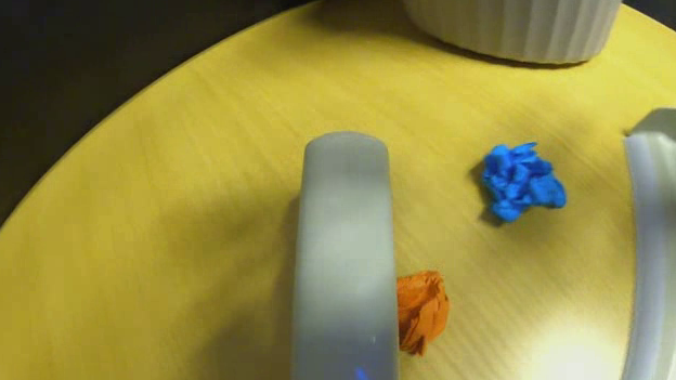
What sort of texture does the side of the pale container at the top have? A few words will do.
Ribbed, with vertical ridges
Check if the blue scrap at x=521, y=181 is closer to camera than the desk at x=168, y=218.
yes
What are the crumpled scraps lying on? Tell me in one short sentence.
They are lying on a yellow tabletop with a curved edge.
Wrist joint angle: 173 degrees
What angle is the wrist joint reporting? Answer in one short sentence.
The wrist joint is reporting 173 degrees.
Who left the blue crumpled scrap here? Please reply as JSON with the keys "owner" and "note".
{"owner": null, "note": "The photo can't show who left it."}
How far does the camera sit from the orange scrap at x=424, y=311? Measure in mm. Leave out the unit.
134
